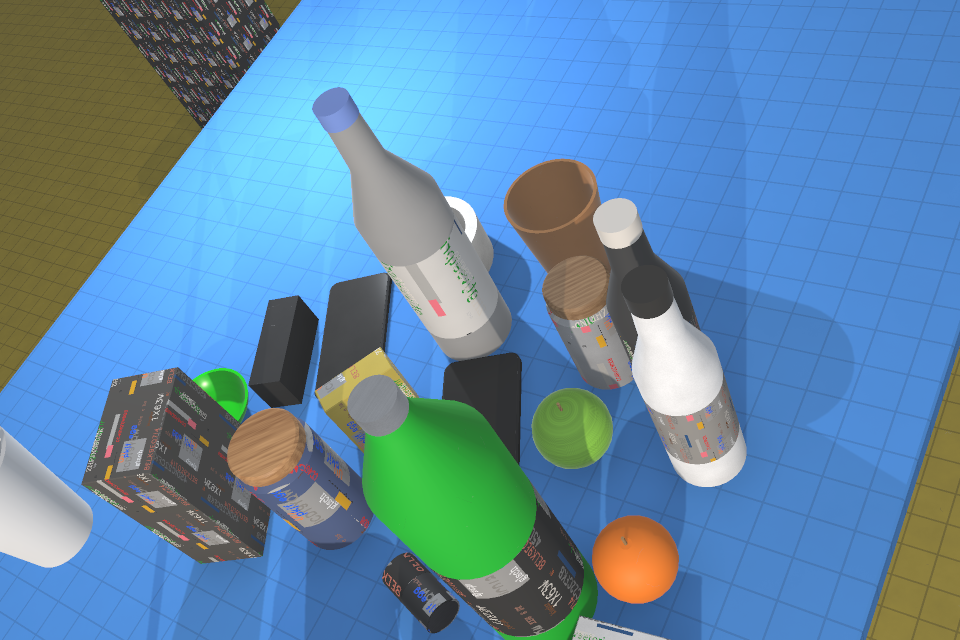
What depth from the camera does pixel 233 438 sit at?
2.587 ft

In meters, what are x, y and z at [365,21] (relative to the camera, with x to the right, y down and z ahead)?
(-0.154, -0.401, 1.323)

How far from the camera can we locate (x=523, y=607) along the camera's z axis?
673mm

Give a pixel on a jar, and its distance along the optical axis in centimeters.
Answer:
[587, 321], 77.5 centimeters

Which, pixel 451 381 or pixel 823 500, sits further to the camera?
pixel 451 381

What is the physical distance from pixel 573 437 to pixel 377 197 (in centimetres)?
24.4

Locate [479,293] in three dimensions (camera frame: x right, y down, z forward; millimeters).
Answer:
(0, -24, 875)

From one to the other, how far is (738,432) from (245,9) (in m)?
1.730

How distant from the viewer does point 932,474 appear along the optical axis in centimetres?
160.7

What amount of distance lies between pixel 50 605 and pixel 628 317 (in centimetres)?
63.0

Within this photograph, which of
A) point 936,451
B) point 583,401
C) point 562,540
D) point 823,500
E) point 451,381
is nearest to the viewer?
point 562,540

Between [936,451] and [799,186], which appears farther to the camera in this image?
[936,451]

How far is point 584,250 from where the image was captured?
34.39 inches

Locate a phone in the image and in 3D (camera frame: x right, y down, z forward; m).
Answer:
[354,324], at (-0.127, 0.005, 0.999)

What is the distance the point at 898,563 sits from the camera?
1547 millimetres

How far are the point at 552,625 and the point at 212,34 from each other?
170.9cm

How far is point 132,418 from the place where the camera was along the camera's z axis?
80.0 cm

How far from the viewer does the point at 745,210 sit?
91.6 cm

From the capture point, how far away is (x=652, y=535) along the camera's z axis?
710mm
